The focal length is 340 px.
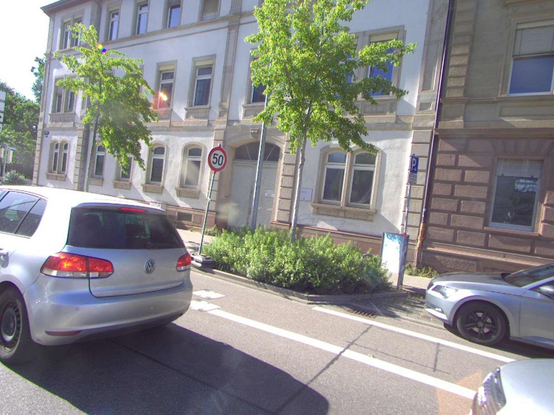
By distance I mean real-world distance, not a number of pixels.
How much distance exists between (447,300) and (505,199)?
588 cm

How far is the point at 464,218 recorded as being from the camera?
1015 centimetres

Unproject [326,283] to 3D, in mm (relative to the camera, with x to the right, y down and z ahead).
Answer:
(1014, 1500, 6978)

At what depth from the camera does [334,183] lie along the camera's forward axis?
12.5 meters

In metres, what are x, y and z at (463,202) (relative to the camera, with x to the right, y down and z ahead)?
(5.48, -0.13, 10.19)

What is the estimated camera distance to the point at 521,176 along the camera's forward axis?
9.75 metres

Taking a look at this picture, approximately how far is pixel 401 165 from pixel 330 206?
267cm

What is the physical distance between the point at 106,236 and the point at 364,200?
10.1 m

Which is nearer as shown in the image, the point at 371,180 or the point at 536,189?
the point at 536,189

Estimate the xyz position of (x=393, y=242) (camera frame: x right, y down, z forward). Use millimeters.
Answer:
(2879, 848, 8492)

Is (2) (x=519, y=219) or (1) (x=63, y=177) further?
(1) (x=63, y=177)

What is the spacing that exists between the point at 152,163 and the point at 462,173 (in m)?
13.8

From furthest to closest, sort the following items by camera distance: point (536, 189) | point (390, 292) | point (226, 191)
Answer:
1. point (226, 191)
2. point (536, 189)
3. point (390, 292)

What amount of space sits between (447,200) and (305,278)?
5812mm

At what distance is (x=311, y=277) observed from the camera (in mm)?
7048

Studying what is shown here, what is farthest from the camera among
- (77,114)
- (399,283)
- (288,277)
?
(77,114)

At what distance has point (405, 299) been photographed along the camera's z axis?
7690mm

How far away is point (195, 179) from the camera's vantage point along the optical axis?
1584cm

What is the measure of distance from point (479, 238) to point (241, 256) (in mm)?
6971

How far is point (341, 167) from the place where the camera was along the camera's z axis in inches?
489

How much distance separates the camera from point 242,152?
50.2ft

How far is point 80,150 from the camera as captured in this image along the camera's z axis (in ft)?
64.3

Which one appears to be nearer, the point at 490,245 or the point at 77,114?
the point at 490,245
